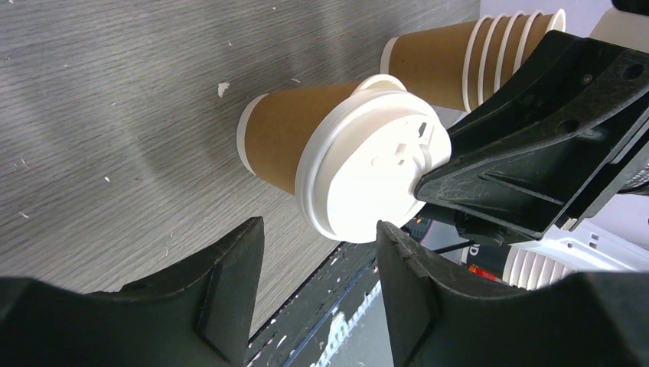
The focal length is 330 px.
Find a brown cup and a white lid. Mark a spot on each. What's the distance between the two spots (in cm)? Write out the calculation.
Brown cup: pixel (289, 112), depth ≈ 18.1 cm
White lid: pixel (368, 157), depth ≈ 15.0 cm
Difference in the image plane ≈ 4.7 cm
Depth difference = 18.1 − 15.0 = 3.1 cm
Total distance = √(difference in the image plane² + depth difference²) = √(4.7² + 3.1²) = 5.6 cm
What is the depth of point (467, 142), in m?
0.202
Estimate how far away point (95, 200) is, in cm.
16.1
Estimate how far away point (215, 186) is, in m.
0.214
